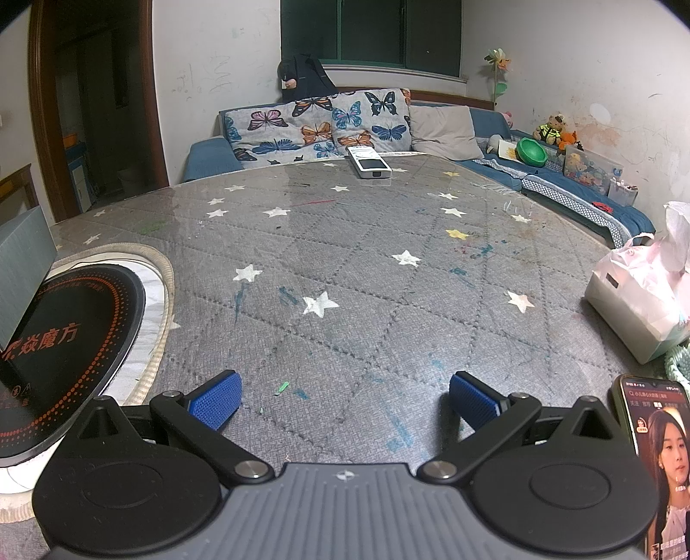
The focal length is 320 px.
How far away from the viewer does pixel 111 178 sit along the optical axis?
106.46 inches

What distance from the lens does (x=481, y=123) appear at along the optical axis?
212.4cm

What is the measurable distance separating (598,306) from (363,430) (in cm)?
20.7

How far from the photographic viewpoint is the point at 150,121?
142.8 centimetres

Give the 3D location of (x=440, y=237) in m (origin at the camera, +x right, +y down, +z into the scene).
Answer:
(0.089, -0.059, 0.292)

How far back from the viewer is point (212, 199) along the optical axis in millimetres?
381

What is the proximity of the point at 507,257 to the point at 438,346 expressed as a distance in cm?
14.0

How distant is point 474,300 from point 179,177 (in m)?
2.008

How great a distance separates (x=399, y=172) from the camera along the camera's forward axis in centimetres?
46.7

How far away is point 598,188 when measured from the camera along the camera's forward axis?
158.4 cm

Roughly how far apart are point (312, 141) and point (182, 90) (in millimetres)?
862

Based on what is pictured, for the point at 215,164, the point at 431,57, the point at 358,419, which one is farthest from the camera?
the point at 431,57

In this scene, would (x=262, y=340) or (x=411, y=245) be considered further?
(x=411, y=245)

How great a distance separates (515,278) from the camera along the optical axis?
0.239 m

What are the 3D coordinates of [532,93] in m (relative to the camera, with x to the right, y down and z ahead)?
(1.582, -1.749, 1.996)

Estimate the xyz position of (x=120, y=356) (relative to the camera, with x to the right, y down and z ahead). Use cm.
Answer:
(-14.9, 3.8, 17.6)

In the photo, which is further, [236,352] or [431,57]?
[431,57]

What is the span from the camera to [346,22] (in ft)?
6.714

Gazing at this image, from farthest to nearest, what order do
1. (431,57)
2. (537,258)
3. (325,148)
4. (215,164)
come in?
(431,57) → (325,148) → (215,164) → (537,258)

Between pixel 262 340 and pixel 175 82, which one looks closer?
pixel 262 340

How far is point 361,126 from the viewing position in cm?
171.6

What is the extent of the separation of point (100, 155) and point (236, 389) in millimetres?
3884

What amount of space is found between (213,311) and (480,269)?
0.675 ft
